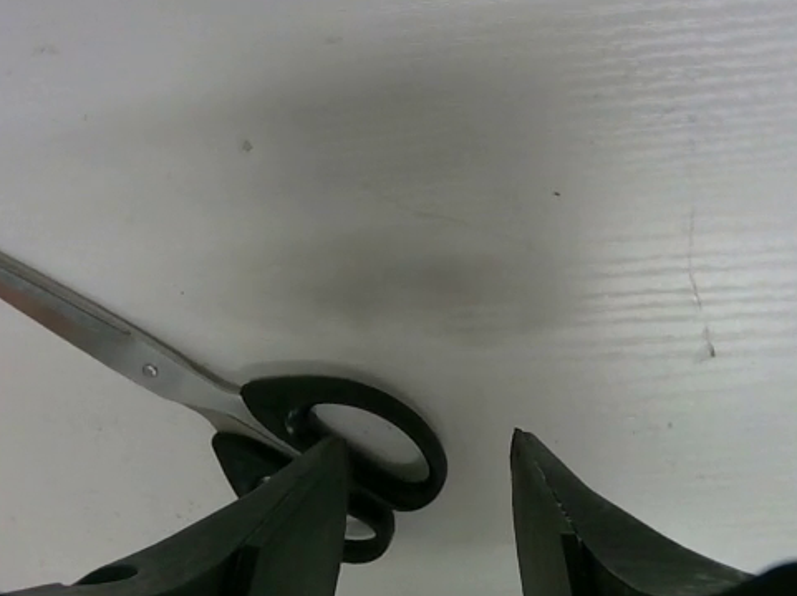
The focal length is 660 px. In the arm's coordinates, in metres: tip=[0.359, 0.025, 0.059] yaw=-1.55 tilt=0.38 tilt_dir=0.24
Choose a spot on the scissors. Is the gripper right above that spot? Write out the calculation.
Scissors: at (267, 424)
Where the gripper would land: (446, 364)
Error right in the picture ≈ -0.051 m
Error up in the picture ≈ -0.017 m
Picture right, in the arm's axes = (cos(yaw), sin(yaw)) = (cos(-1.55), sin(-1.55)) = (0.021, -1.000)
Picture up, in the arm's axes = (-sin(yaw), cos(yaw)) = (1.000, 0.021)
Move = error right * picture right + error up * picture up = -0.051 * (0.021, -1.000) + (-0.017) * (1.000, 0.021) = (-0.018, 0.051) m
New position = tip + move = (0.359, 0.025) + (-0.018, 0.051) = (0.341, 0.076) m
Distance to move = sqrt((-0.018)^2 + 0.051^2) = 0.054 m
Lined up (within 0.02 m)? 0.054 >= 0.02, so no
